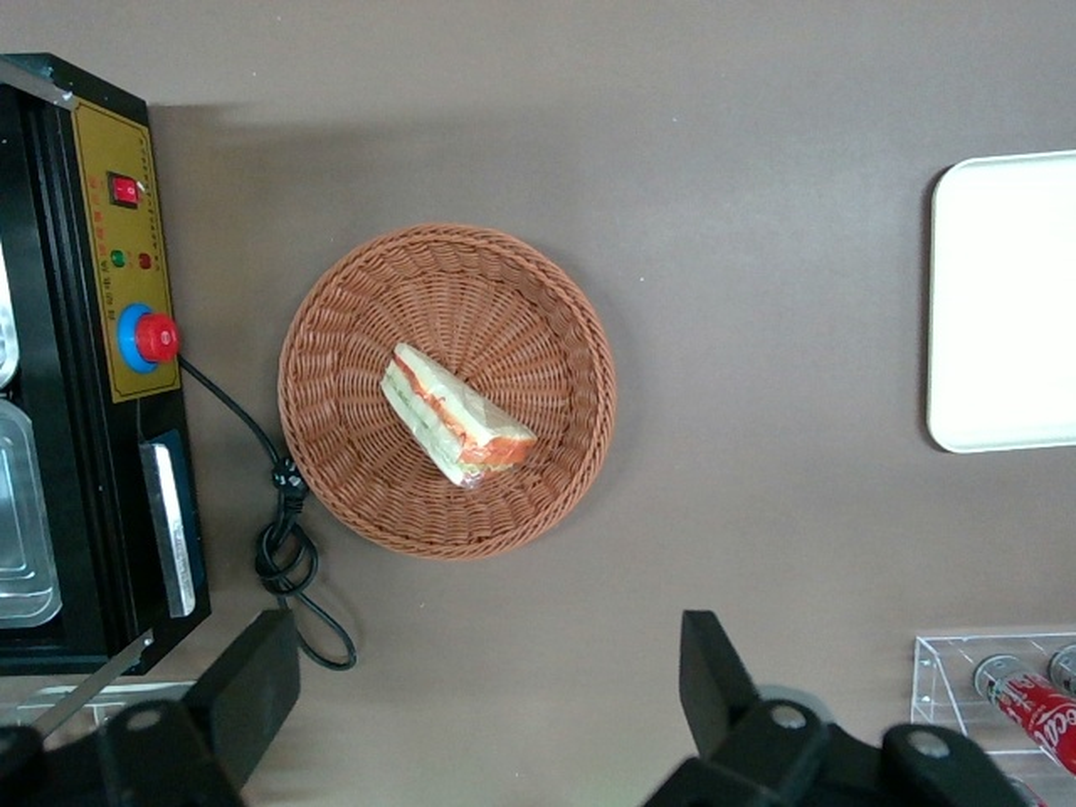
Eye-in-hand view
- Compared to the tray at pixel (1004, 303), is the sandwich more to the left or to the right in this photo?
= left
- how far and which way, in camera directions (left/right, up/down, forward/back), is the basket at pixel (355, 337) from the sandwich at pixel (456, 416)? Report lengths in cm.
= 10 to the left, then 7 up, then 8 forward
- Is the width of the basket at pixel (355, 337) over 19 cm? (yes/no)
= yes
